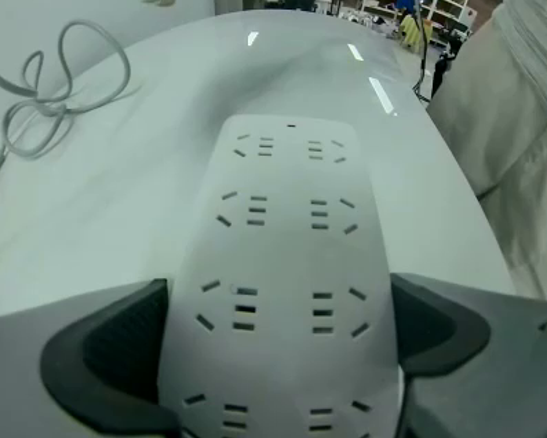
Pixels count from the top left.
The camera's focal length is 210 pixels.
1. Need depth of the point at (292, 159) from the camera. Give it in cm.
Maybe 11.4 centimeters.
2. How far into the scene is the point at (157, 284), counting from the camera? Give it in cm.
It's 9.1 centimeters away.
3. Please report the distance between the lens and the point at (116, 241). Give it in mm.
111 millimeters from the camera.
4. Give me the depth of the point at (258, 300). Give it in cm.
8.9 centimeters or so.
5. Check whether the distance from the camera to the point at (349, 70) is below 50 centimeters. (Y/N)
Y
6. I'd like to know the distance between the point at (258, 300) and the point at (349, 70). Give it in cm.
~29.5 centimeters
